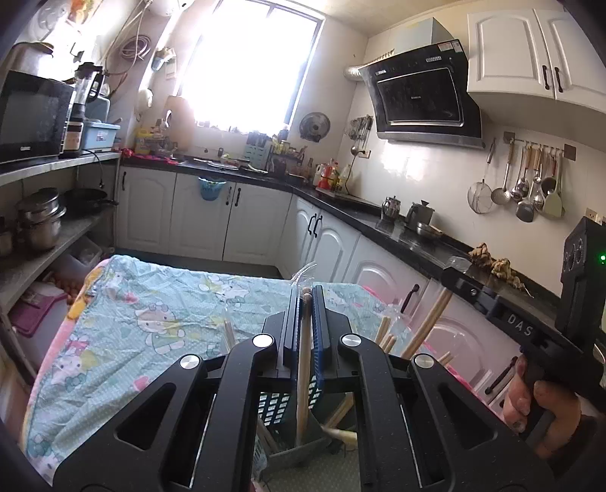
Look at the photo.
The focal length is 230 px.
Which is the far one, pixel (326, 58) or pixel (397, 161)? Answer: pixel (326, 58)
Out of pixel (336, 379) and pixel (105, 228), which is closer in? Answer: pixel (336, 379)
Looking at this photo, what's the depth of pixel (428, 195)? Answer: 4.1ft
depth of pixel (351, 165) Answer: 6.0ft
